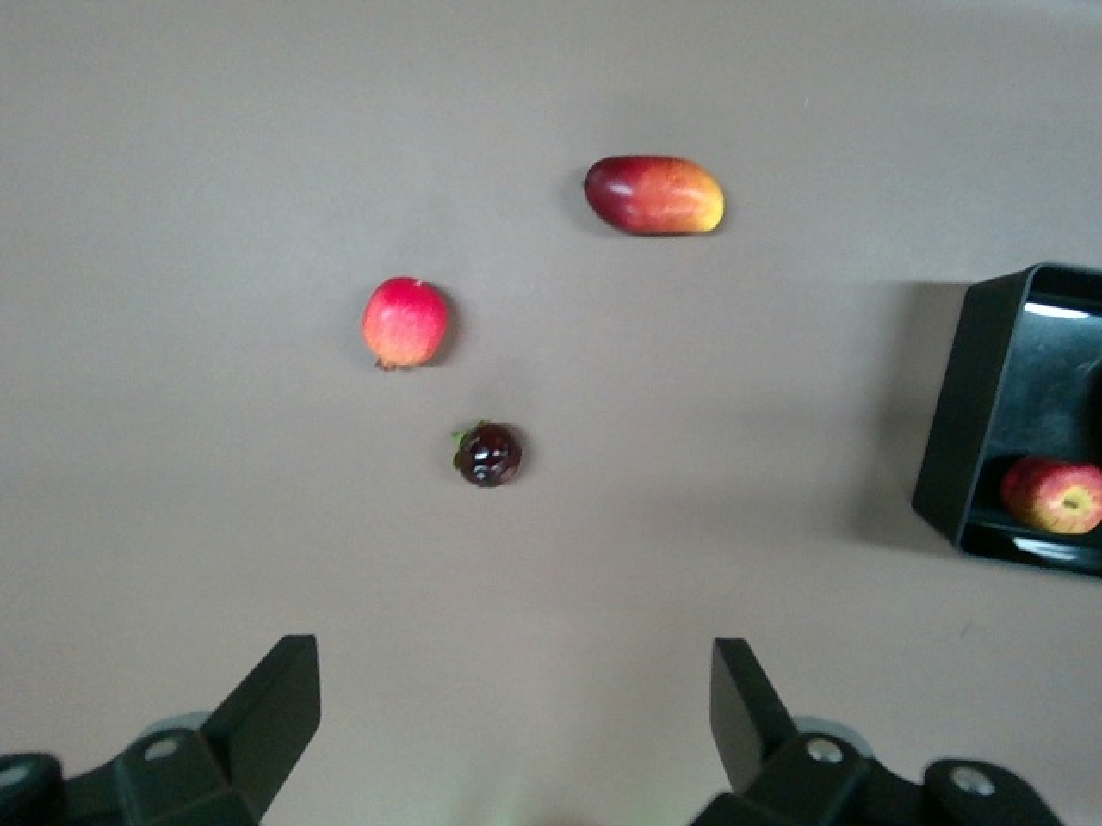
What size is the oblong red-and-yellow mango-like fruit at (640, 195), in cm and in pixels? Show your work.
Real span ~ 11.8 cm
Endpoints: (586, 195), (724, 195)
Apparent span = 724 - 586 = 138 px
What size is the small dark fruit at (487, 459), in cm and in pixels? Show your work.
Real span ~ 6.1 cm
Endpoints: (487, 420), (487, 486)
Apparent span = 486 - 420 = 66 px
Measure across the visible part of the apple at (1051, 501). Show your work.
Real span ~ 6.3 cm
Endpoints: (1051, 458), (1051, 530)
Apparent span = 530 - 458 = 72 px
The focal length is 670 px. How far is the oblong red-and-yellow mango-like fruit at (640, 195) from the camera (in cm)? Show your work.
Distance = focal length * real span / apparent span = 670 * 11.8 / 138 = 57.3 cm
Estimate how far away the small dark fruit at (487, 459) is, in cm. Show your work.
Distance = focal length * real span / apparent span = 670 * 6.1 / 66 = 61.9 cm
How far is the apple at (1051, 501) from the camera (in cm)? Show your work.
Distance = focal length * real span / apparent span = 670 * 6.3 / 72 = 58.6 cm
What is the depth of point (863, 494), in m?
0.642
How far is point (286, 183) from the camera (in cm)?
63.5
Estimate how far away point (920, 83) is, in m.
0.583
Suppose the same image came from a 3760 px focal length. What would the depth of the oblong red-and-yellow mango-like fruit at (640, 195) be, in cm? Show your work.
Distance = focal length * real span / apparent span = 3760 * 11.8 / 138 = 321.5 cm
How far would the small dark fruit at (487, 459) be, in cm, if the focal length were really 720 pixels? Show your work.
Distance = focal length * real span / apparent span = 720 * 6.1 / 66 = 66.5 cm
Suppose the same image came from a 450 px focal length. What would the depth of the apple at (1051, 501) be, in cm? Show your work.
Distance = focal length * real span / apparent span = 450 * 6.3 / 72 = 39.4 cm
